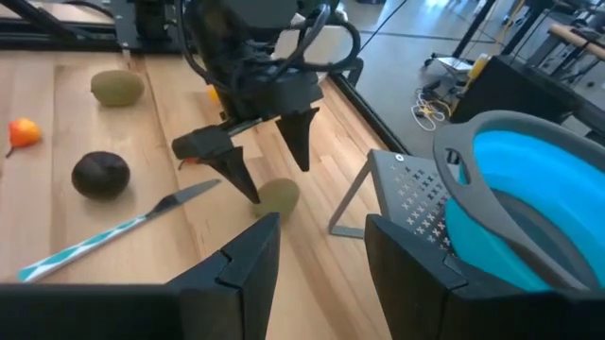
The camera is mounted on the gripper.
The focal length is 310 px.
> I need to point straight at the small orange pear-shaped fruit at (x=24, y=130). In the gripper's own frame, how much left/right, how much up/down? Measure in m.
It's 0.35 m to the left and 0.03 m down in the gripper's frame.
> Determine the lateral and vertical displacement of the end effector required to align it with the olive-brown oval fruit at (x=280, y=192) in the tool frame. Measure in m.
To center the olive-brown oval fruit at (x=280, y=192) on the tool axis, the gripper moves 0.04 m to the left and 0.11 m down.
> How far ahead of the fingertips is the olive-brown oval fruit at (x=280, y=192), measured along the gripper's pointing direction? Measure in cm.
27 cm ahead.
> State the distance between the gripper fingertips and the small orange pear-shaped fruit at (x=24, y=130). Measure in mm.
About 449 mm straight-line.
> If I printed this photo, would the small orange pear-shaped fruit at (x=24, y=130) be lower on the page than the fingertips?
No.
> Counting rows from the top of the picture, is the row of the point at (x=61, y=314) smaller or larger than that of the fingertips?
The row number is larger for the point at (x=61, y=314).
